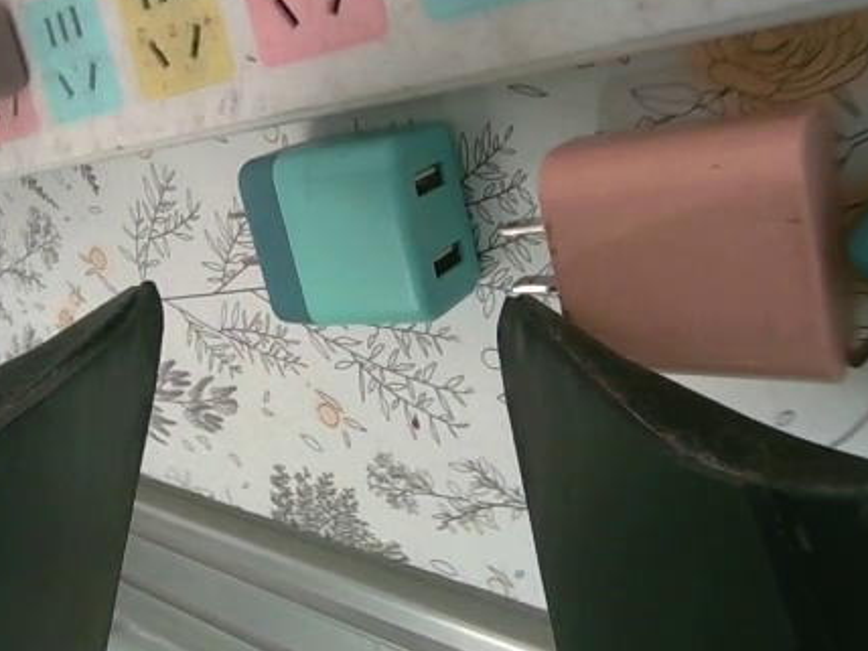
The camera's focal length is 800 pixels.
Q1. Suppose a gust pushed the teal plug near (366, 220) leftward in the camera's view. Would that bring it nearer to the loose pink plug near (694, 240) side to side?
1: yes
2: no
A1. 2: no

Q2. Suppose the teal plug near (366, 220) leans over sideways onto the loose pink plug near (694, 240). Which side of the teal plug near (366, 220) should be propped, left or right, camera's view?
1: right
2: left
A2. 1: right

